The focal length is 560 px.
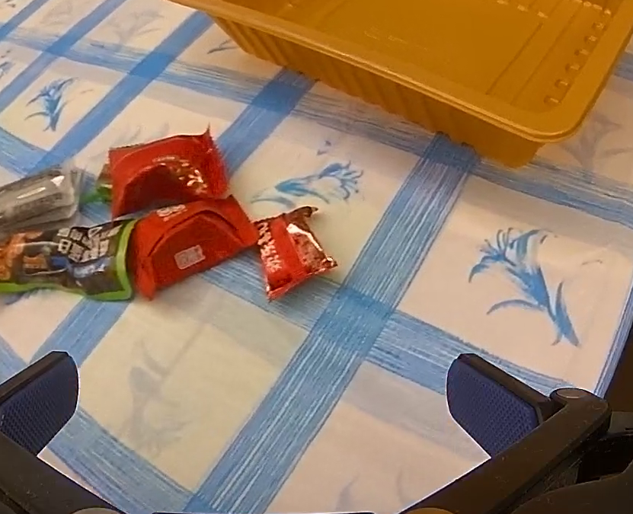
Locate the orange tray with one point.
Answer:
(340, 59)

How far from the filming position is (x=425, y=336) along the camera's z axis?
9.40 inches

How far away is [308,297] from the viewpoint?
26.0 centimetres

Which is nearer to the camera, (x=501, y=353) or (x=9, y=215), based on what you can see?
(x=501, y=353)

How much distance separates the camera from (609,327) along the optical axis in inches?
8.72

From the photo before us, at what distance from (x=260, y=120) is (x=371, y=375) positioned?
6.84 inches

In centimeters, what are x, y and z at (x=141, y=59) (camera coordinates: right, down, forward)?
(-13.1, -14.9, 40.0)

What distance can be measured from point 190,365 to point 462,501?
0.202 meters

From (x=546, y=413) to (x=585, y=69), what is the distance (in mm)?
184

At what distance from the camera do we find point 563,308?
0.760 ft

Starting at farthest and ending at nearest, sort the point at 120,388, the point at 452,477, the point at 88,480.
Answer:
the point at 120,388 → the point at 88,480 → the point at 452,477

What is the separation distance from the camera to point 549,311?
23.2 centimetres

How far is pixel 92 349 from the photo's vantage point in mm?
265

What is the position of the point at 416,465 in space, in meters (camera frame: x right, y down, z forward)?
(0.039, 0.080, 0.208)

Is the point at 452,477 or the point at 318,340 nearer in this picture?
the point at 452,477

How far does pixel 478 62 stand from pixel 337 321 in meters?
0.184

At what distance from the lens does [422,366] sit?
0.232m

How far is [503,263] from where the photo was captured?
250mm
